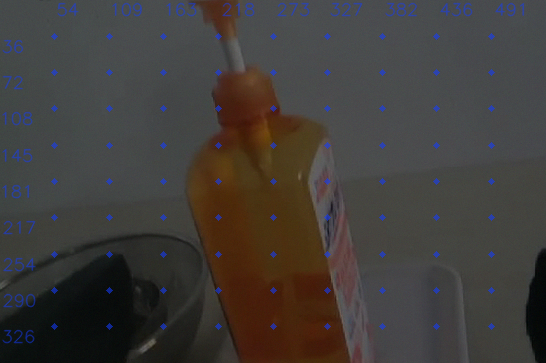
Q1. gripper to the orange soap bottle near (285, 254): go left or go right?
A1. left

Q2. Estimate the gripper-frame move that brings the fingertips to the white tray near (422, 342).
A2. 7.4 cm to the right, 22.4 cm down, 24.1 cm forward

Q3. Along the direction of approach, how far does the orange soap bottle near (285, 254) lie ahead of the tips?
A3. about 16.9 cm

